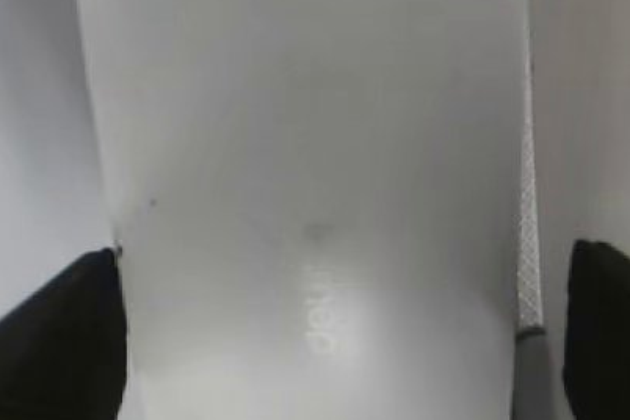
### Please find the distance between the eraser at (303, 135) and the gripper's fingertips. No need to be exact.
3 cm

